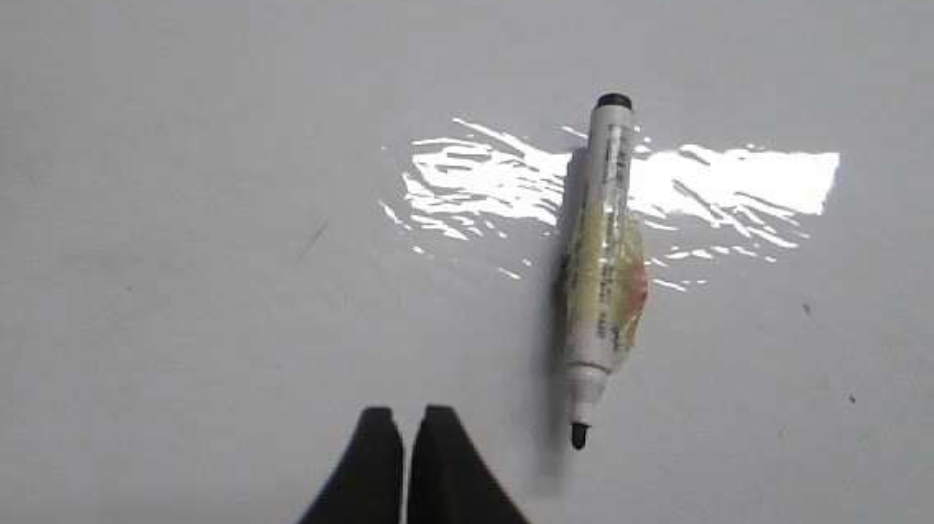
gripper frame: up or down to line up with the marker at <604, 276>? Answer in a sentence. It's down in the gripper's frame.
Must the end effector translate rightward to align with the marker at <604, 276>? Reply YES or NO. YES
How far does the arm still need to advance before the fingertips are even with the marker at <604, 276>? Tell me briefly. Roughly 153 mm.
